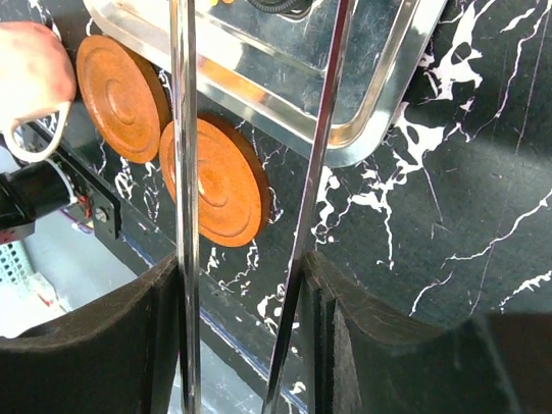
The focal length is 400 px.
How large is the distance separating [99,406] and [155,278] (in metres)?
0.045

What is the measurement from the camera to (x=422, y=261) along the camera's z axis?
23.2cm

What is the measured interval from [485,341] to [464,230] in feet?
0.619

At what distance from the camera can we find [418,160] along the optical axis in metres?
0.206

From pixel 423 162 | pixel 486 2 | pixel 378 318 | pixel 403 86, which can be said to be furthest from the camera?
pixel 423 162

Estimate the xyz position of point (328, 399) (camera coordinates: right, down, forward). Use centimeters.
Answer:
(1.2, 4.5, 9.3)

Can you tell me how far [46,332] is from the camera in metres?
0.066

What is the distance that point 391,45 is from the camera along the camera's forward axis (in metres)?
0.185

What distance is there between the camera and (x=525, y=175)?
0.179 metres

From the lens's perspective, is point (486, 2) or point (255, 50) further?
point (255, 50)

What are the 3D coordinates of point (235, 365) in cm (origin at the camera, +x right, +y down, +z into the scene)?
(-4.7, 18.0, 45.2)

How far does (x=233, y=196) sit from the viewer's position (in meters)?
0.300

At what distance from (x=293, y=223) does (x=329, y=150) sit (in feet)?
0.250

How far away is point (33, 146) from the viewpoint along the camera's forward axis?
51.6cm

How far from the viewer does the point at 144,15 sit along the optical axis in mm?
281

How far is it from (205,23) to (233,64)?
31 mm

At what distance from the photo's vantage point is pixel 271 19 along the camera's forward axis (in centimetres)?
21.9

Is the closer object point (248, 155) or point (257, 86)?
point (257, 86)

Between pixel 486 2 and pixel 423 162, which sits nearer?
pixel 486 2

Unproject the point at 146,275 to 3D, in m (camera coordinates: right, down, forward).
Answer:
(-0.036, 0.019, 0.109)

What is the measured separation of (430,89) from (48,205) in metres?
0.439

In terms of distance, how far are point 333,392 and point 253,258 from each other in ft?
0.824

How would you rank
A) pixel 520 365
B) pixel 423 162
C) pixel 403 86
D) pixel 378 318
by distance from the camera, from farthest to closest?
pixel 423 162 > pixel 403 86 > pixel 378 318 > pixel 520 365
